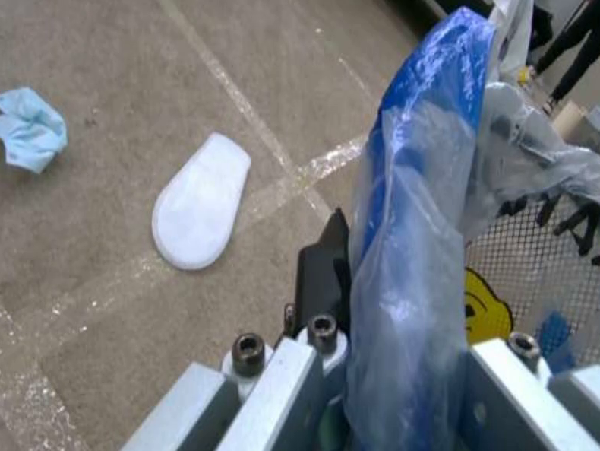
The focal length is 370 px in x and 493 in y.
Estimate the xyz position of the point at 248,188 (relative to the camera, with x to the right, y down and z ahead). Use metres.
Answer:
(-0.092, -0.050, 0.690)

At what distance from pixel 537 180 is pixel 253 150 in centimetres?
63.3

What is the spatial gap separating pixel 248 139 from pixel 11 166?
39.0 cm

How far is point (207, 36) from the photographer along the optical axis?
90.1 cm

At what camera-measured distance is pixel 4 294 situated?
407 millimetres

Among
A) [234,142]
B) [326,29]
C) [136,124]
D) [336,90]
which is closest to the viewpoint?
[136,124]

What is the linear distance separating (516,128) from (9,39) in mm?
710

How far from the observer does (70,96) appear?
0.592 m

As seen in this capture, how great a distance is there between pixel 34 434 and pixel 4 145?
0.264m

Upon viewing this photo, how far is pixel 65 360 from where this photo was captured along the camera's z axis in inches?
15.79

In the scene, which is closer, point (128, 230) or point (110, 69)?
point (128, 230)

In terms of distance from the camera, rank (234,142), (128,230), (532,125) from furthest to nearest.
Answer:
1. (234,142)
2. (128,230)
3. (532,125)

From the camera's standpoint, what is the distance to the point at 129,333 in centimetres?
44.8

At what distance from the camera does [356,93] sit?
47.60 inches

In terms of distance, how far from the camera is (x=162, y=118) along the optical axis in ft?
2.206

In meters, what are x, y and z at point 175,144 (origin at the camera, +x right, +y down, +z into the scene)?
(-0.213, -0.105, 0.654)

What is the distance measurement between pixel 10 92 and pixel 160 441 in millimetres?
610

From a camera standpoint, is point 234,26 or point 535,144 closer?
point 535,144

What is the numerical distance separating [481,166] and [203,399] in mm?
144

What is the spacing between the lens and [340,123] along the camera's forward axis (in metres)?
1.030

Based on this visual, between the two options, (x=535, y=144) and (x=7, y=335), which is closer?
(x=535, y=144)

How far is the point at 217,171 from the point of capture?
0.653m

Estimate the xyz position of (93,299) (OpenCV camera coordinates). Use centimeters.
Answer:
(-24.3, 6.5, 44.8)
